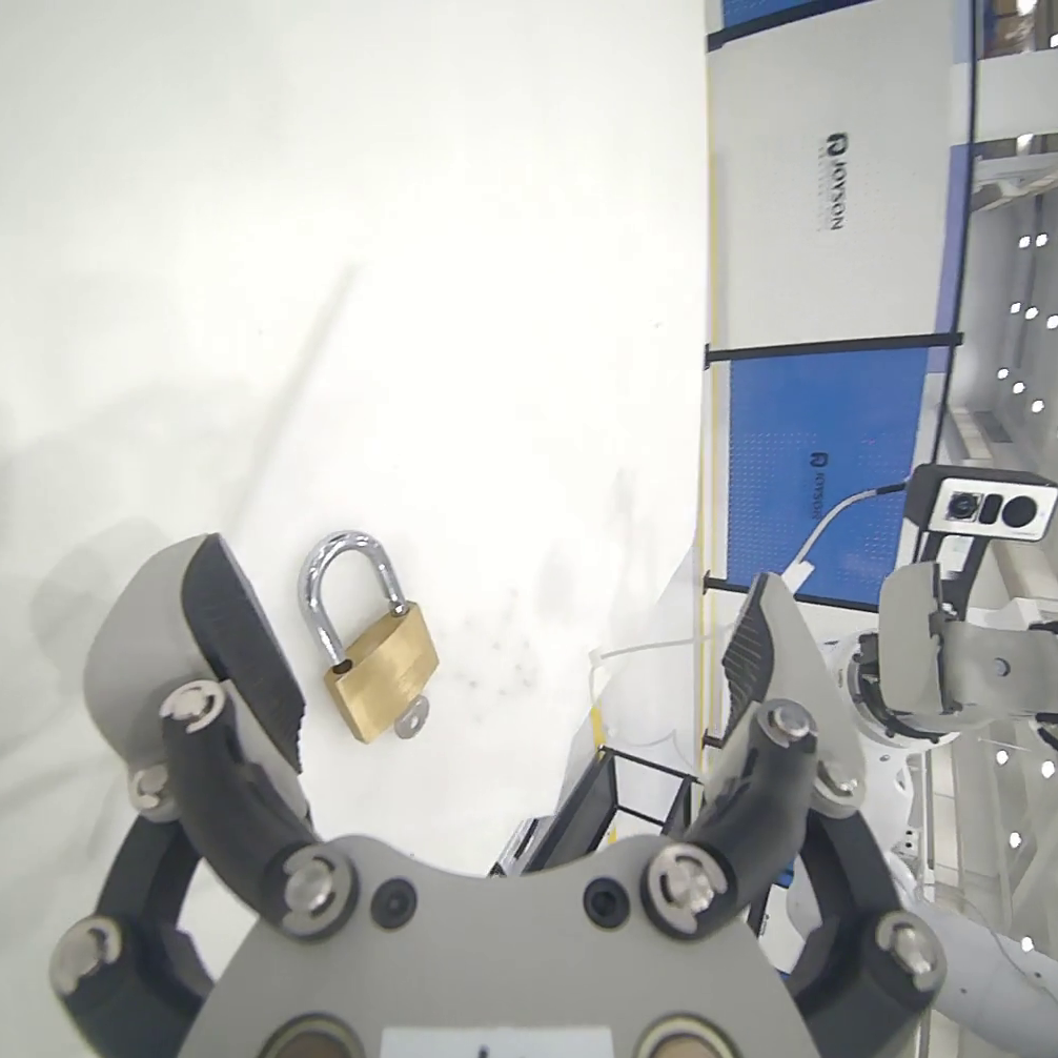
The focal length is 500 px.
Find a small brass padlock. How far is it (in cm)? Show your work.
Pixel: (375, 680)
Opposite edges: (323, 649), (422, 619)
Span in pixels = √((422 - 323)² + (649 - 619)²) = 103 px
Actual span ≈ 4.0 cm
Depth = focal length × actual span / span in pixels = 500 × 4.0 / 103 = 19.4 cm
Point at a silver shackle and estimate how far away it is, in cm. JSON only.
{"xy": [343, 542], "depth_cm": 17.4}
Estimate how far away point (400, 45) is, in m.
0.161
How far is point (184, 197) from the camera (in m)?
0.118
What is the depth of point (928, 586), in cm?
25.1
